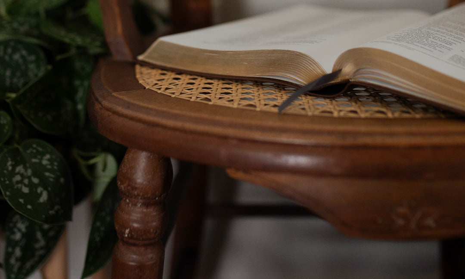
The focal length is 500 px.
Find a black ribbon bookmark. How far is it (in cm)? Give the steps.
Position in the image: (309, 88)
Edge pixels: (277, 108), (340, 69)
Size in pixels = √((340 - 277)² + (108 - 69)²) = 74 px
Real size ≈ 4.9 cm
Distance from the camera = focal length · real size / size in pixels = 500 · 4.9 / 74 = 33.1 cm
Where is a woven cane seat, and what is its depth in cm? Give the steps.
Position in the image: (279, 93)
Edge pixels: (137, 79), (454, 116)
Size in pixels = √((454 - 137)² + (116 - 79)²) = 319 px
Real size ≈ 21.8 cm
Distance from the camera = focal length · real size / size in pixels = 500 · 21.8 / 319 = 34.2 cm
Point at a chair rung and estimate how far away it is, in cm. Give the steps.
Position in the image: (255, 211)
Edge pixels: (206, 210), (317, 215)
Size in pixels = √((317 - 206)² + (215 - 210)²) = 111 px
Real size ≈ 14.3 cm
Distance from the camera = focal length · real size / size in pixels = 500 · 14.3 / 111 = 64.4 cm
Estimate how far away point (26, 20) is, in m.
0.491
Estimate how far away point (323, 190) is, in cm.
29.4
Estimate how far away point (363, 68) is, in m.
0.330
